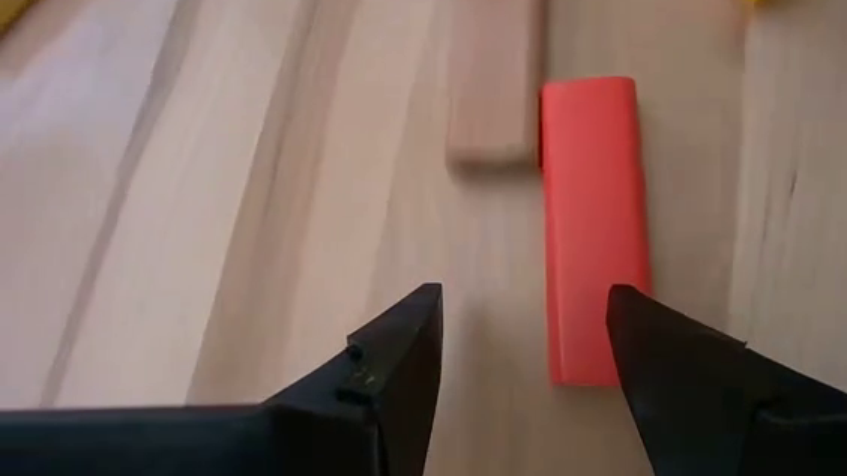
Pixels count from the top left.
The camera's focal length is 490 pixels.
[request] What is the depth gap between the gripper fingertips and the red block at (595, 224), along the approach direction only? A rough figure will do.
[reply] 13 millimetres forward.
[request] Figure out the three-component gripper-frame offset to the tan block at (499, 51). A rough figure will do.
[reply] Travel 6 millimetres to the left, 55 millimetres up and 47 millimetres forward.
[request] Give the lateral move that would center the gripper on the red block at (595, 224). A rough figure will do.
[reply] For the red block at (595, 224): 16 millimetres to the right.
